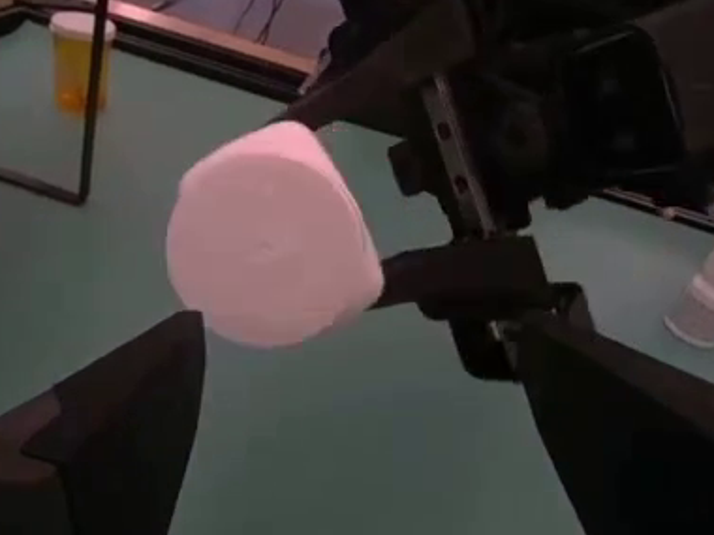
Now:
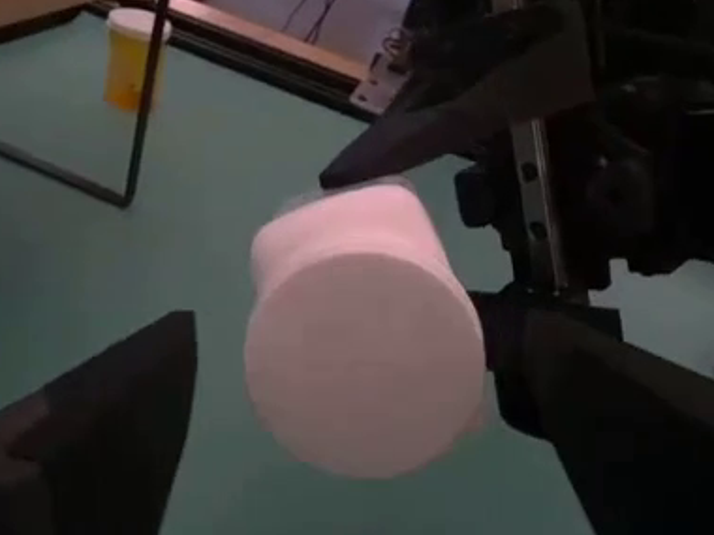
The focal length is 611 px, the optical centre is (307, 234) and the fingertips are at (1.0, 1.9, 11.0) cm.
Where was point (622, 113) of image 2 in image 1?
[517, 69]
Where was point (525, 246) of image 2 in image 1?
[454, 202]
